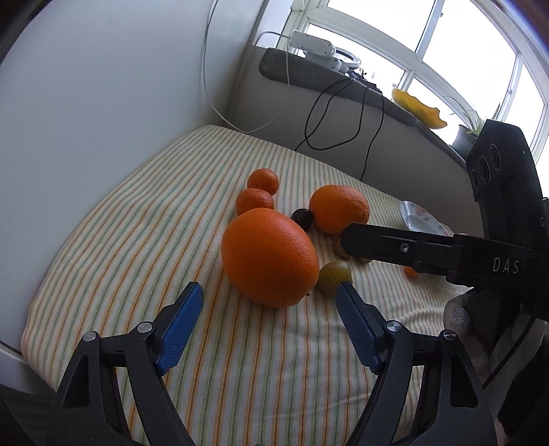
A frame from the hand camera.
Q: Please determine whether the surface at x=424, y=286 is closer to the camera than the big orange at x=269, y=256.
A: No.
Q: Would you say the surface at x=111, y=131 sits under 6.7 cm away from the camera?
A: No.
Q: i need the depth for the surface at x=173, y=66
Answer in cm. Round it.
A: 19 cm.
